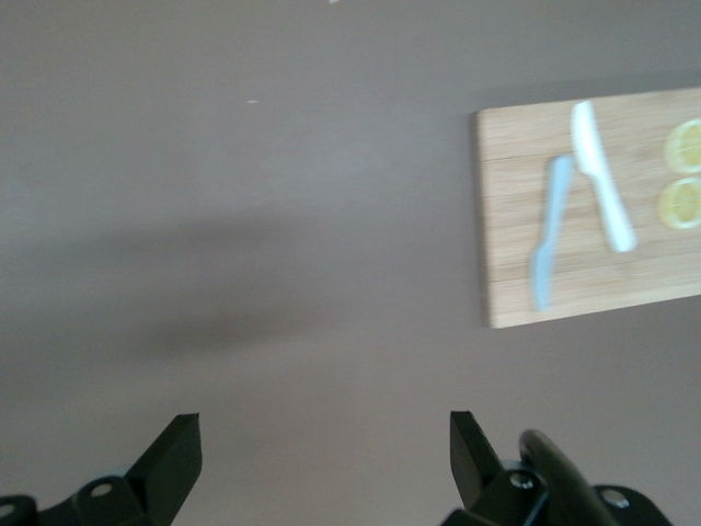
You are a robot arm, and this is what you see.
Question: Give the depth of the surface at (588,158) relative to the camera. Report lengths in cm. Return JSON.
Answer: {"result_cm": 46}

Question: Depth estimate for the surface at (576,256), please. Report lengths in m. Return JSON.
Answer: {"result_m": 0.48}

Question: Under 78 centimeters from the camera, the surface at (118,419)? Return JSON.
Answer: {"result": true}

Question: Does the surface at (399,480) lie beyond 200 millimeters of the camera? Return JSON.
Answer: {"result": true}

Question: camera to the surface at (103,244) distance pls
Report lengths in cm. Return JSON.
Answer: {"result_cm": 42}

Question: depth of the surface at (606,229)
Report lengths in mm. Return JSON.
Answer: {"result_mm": 478}

